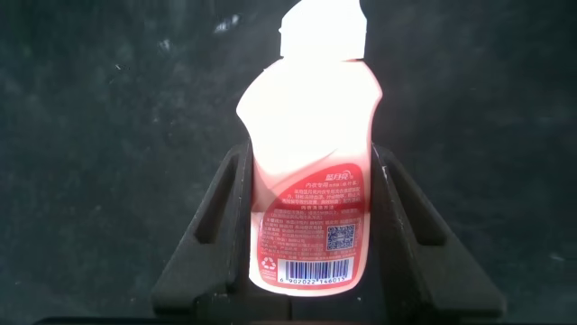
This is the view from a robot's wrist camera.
**Question:** For this image, determine the depth of the surface at (282, 137). In centimetres, please.
**Answer:** 9.9 cm

**Question:** Which is the more faraway one, the pink bottle seen at (311, 194) or the surface at (90, 134)?
**Answer:** The surface at (90, 134)

**Question:** How far back from the lens is the surface at (72, 134), in centimetres?
**Answer:** 12.7 cm

